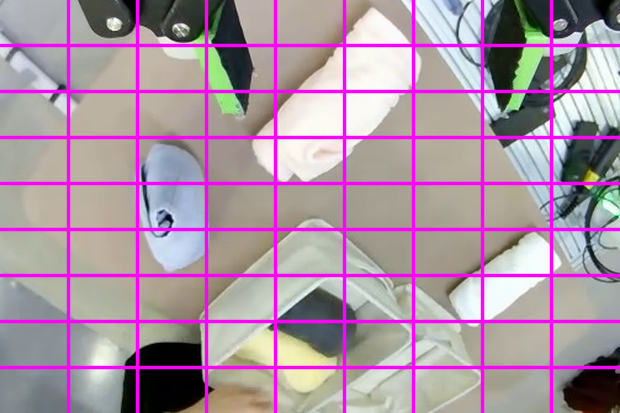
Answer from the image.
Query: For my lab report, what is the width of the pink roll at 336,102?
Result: 4.0 in
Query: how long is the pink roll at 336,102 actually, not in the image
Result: 9.2 in
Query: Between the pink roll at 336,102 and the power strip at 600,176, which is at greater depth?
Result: the power strip
